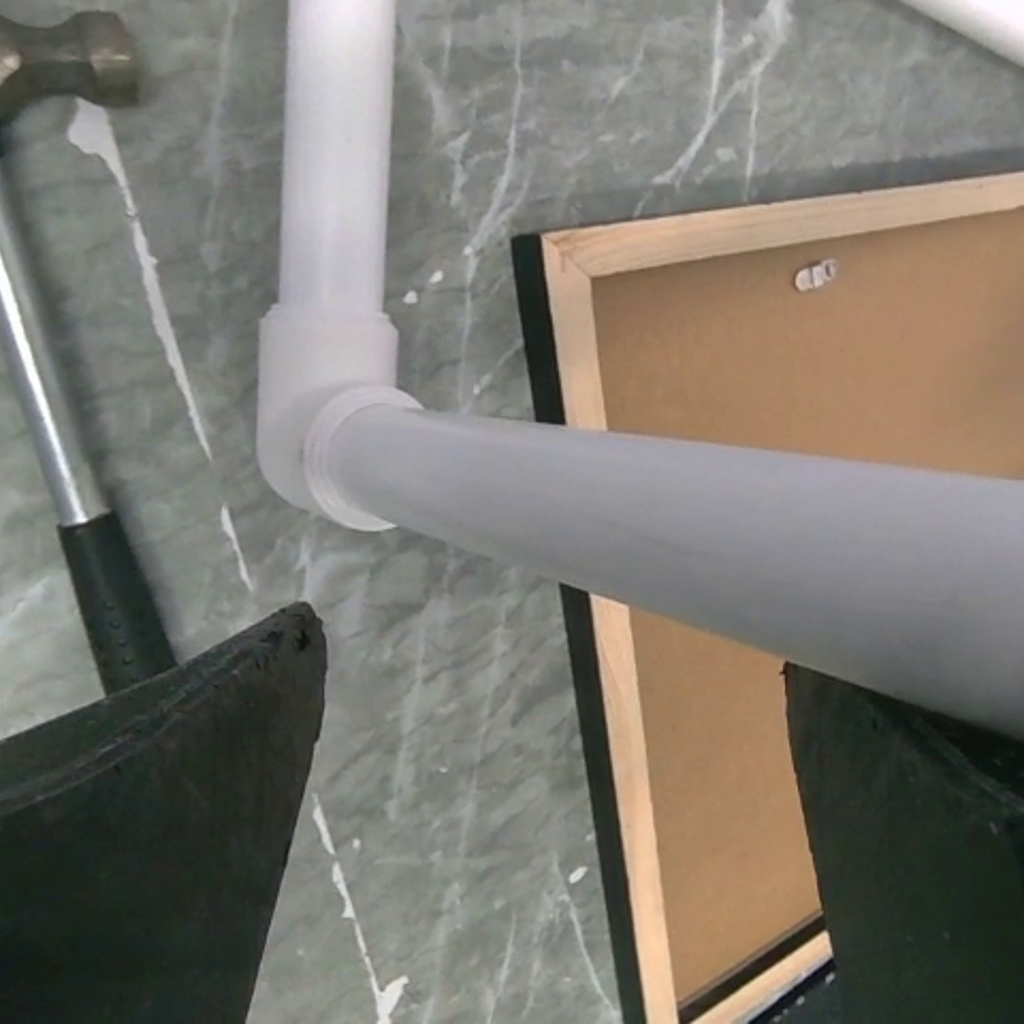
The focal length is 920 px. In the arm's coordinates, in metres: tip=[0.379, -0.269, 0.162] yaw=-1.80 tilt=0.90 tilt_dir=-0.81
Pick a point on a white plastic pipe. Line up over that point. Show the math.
White plastic pipe: at (882, 553)
Going straight down, the gripper lands at: (284, 505)
Gap right in the image ≈ 0.007 m
Gap up in the image ≈ 0.021 m, ignoring height (the point only appears below the landing spot because of the viewpoint)
Image right, in the arm's axes = (cos(yaw), sin(yaw)) = (cos(-1.80), sin(-1.80)) = (-0.227, -0.974)
Image up, in the arm's axes = (-sin(yaw), cos(yaw)) = (0.974, -0.227)
Move = gap right * image right + gap up * image up = 0.007 * (-0.227, -0.974) + 0.021 * (0.974, -0.227) = (0.019, -0.012) m
New position = tip + move = (0.379, -0.269) + (0.019, -0.012) = (0.398, -0.281) m
Length of the move = sqrt(0.019^2 + (-0.012)^2) = 0.022 m
Already lined up (within 0.02 m)? 0.022 >= 0.02, so no
